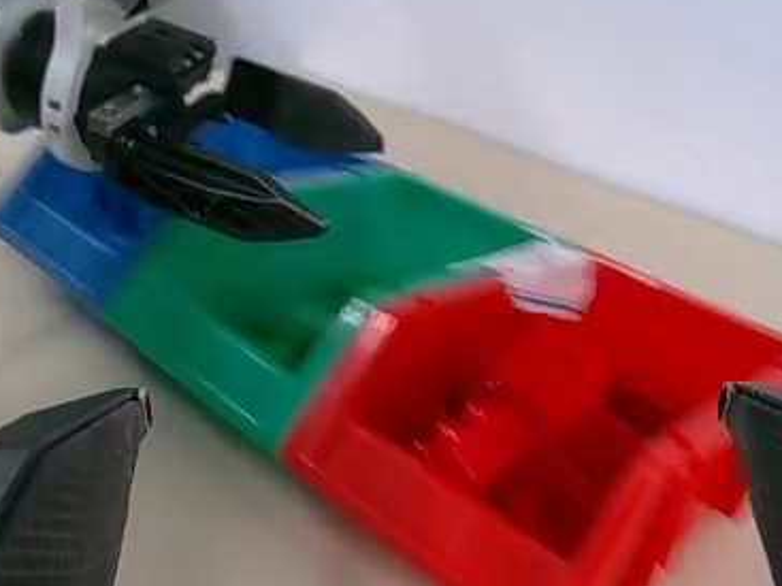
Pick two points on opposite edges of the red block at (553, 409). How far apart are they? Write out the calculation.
True size: about 12.2 cm
Edge pixels: (405, 299), (695, 516)
Size in the image = sqrt((695 - 405)^2 + (516 - 299)^2) = 362 px
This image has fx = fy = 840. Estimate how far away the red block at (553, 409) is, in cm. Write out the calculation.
Distance = focal length * true size / size in the image = 840 * 12.2 / 362 = 28.3 cm
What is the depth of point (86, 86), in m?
0.31
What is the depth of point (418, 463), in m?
0.28
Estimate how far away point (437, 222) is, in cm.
44.1
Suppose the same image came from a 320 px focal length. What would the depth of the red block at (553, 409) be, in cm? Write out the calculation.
Distance = focal length * true size / size in the image = 320 * 12.2 / 362 = 10.8 cm
